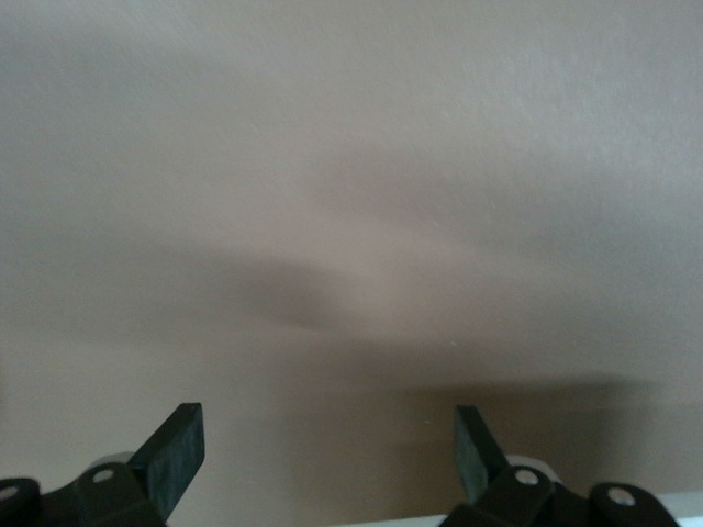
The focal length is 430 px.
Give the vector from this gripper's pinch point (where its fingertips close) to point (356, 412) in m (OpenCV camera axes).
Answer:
(0.011, 0.024, 0.091)

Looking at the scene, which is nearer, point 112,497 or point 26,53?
point 112,497

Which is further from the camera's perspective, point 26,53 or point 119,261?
point 119,261

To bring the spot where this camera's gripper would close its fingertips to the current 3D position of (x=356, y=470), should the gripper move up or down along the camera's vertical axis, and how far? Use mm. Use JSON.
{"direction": "down", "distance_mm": 68}

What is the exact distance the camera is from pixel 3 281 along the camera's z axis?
217mm

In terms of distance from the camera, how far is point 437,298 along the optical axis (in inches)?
9.00

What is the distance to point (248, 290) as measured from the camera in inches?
8.78

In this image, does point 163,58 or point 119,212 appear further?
point 119,212

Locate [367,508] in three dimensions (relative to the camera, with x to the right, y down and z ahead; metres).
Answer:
(0.008, 0.163, 0.286)

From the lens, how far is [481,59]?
18.6cm

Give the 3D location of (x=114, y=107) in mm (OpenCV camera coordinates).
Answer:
(-107, -72, 188)

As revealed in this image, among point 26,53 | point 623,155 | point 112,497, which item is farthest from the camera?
point 623,155

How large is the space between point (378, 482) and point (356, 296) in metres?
0.14

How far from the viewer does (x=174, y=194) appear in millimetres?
203

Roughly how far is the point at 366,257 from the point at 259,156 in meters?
0.07

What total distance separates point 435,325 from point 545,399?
0.09 m

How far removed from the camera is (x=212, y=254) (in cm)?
21.5

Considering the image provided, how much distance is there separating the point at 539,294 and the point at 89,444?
0.917ft

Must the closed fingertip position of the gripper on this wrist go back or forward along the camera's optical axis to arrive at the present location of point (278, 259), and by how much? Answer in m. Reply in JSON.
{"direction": "forward", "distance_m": 0.053}

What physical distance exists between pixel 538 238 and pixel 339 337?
0.384 feet

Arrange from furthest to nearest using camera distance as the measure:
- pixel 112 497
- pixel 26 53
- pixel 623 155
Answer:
pixel 623 155 > pixel 26 53 > pixel 112 497

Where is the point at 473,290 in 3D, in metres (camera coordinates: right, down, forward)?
(0.064, 0.012, 0.228)

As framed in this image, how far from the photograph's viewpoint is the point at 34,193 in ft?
0.66

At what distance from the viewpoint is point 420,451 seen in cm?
26.8

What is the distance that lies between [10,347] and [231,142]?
6.69 inches

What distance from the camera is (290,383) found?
0.806ft

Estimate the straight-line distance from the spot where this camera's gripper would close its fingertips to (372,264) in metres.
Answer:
0.09
